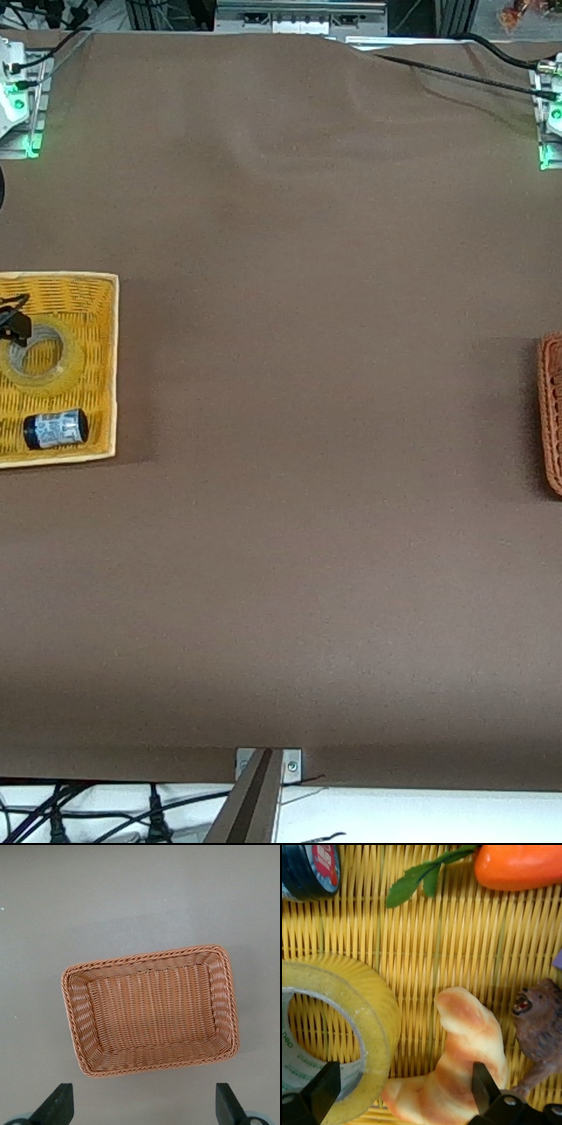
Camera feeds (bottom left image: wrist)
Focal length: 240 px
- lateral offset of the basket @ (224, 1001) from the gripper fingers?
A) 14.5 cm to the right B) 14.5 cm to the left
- A) 14.5 cm to the right
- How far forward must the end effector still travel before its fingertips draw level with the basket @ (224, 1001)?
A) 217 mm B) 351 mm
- B) 351 mm
